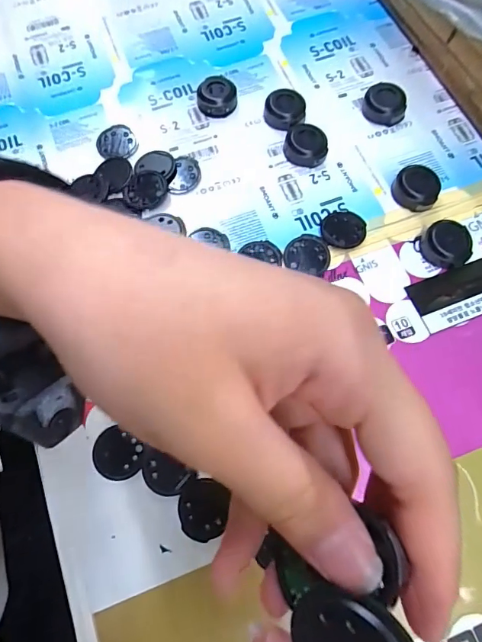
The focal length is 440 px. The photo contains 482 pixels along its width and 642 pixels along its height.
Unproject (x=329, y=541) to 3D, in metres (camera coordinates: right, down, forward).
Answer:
(0.019, 0.048, 0.095)

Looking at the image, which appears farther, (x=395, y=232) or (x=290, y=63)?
(x=290, y=63)

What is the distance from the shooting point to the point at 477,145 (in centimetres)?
31.2

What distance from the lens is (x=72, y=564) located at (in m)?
0.226

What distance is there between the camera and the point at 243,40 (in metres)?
0.359

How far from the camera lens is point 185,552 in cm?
22.7

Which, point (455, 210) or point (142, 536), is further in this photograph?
point (455, 210)

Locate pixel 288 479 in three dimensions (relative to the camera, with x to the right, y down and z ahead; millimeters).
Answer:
(10, 34, 92)

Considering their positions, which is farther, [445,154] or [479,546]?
[445,154]

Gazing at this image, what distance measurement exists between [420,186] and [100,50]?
0.912 feet

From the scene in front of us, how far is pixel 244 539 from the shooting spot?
11.6cm

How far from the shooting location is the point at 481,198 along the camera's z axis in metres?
0.298

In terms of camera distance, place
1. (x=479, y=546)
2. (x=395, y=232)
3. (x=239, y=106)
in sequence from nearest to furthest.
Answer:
(x=479, y=546)
(x=395, y=232)
(x=239, y=106)

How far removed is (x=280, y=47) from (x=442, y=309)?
0.246 meters

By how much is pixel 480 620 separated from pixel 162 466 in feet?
0.577

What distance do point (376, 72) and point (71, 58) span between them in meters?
0.246

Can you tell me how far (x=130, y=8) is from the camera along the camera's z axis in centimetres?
37.3

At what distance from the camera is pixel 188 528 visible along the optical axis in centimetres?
23.0

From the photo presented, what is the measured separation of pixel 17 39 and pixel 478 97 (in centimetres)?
36.3

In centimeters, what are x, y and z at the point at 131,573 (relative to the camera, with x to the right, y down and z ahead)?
(-5.6, 13.0, 22.4)

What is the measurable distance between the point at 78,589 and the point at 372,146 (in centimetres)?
33.0

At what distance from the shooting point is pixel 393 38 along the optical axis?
0.354 metres

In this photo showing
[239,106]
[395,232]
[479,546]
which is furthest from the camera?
[239,106]
